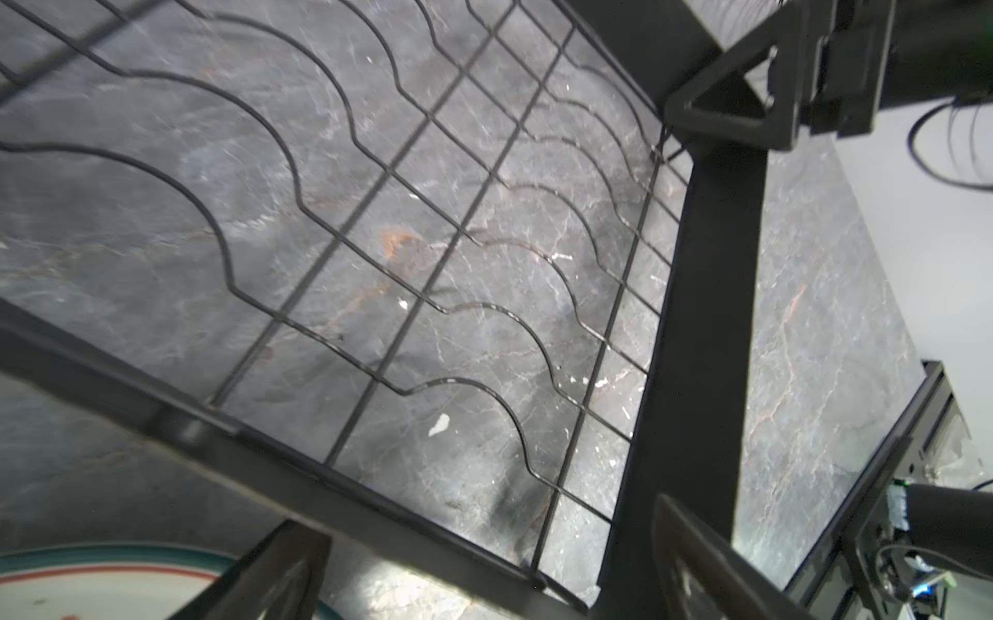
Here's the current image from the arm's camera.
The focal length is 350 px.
does the tool need to go right to center on the dish rack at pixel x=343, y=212 Answer: no
how far do the fingers have to go forward to get to the dish rack
Measure in m. Round it. Answer: about 0.09 m
Before grasping, in my camera's picture, do I need to go up or down to point straight at the dish rack? Answer: up
